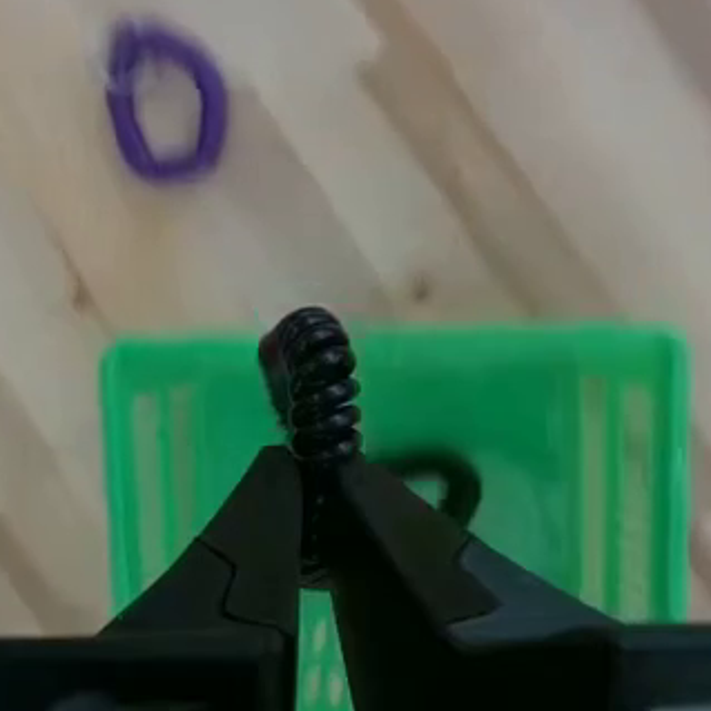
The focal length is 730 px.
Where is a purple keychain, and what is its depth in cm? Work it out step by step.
Pixel: (141, 43)
Edge pixels: (167, 30), (167, 181)
Span in the image = 181 - 30 = 151 px
Real span ≈ 5.2 cm
Depth = focal length · real span / span in the image = 730 · 5.2 / 151 = 25.1 cm
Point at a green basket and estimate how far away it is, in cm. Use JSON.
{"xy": [553, 400], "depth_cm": 23.2}
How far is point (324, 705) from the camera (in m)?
0.20
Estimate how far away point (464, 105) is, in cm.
23.2
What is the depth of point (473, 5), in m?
0.23
